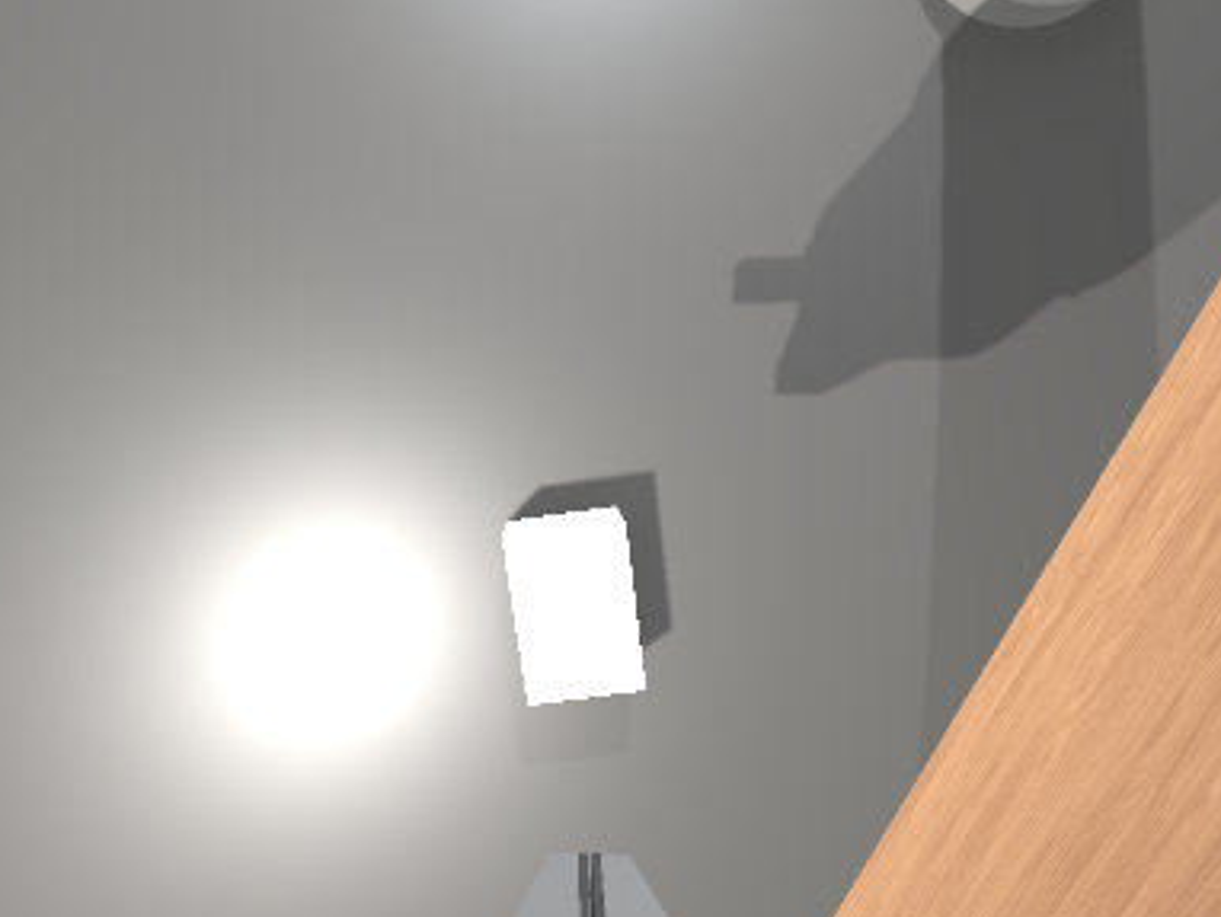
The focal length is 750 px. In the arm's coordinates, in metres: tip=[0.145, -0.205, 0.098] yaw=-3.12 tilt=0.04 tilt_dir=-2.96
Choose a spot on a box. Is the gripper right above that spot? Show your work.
Box: pixel (573, 605)
Spot straight below the gripper: (562, 617)
Error right in the picture ≈ 0.004 m
Error up in the picture ≈ 0.004 m
Picture right, in the arm's axes = (cos(yaw), sin(yaw)) = (cos(-3.12), sin(-3.12)) = (-1.000, -0.022)
Picture up, in the arm's axes = (-sin(yaw), cos(yaw)) = (0.022, -1.000)
Move = error right · picture right + error up · picture up = 0.004 · (-1.000, -0.022) + 0.004 · (0.022, -1.000) = (-0.004, -0.004) m
Goal = tip + move = (0.145, -0.205) + (-0.004, -0.004) = (0.141, -0.209) m
Distance to move = √((-0.004)² + (-0.004)²) = 0.006 m
Lined up (within 0.02 m)? 0.006 < 0.02, so yes
